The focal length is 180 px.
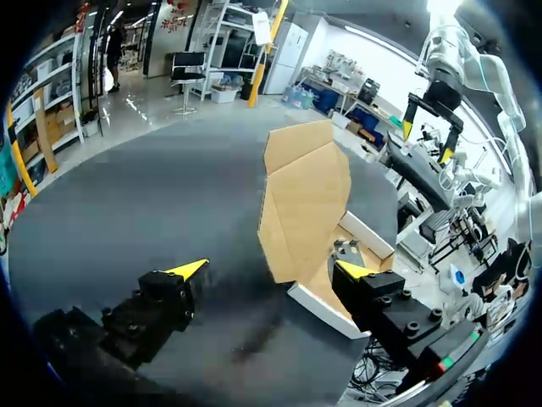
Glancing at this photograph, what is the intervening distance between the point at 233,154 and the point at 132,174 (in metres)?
0.24

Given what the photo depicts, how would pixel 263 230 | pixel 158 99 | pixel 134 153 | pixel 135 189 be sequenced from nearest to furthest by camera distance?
1. pixel 263 230
2. pixel 135 189
3. pixel 134 153
4. pixel 158 99

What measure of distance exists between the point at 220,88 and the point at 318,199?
3023 mm

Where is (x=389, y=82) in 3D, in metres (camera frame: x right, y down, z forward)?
(2.923, -2.894, 3.025)

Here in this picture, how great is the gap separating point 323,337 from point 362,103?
4470 millimetres

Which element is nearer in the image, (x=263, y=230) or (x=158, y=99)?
(x=263, y=230)

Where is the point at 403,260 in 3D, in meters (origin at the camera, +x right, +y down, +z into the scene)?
(1.374, 0.648, 1.426)

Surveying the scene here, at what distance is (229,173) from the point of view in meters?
0.36

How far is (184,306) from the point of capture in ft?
0.21

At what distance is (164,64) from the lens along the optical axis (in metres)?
2.99

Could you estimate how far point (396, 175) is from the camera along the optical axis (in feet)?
3.74

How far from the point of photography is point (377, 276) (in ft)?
0.23

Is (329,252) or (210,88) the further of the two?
(210,88)

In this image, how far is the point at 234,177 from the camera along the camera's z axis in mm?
358

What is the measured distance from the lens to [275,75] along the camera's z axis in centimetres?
347.1

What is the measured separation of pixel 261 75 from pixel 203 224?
1.05m

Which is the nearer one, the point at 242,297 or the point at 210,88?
the point at 242,297

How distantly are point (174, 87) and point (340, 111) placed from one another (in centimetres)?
388.5

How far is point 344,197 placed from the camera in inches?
12.55

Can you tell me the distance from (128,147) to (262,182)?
351 mm

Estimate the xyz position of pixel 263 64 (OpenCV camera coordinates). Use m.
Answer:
(-0.053, -0.826, 0.869)

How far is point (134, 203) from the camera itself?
9.62 inches

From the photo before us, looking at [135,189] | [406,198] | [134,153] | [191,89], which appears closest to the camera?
[135,189]
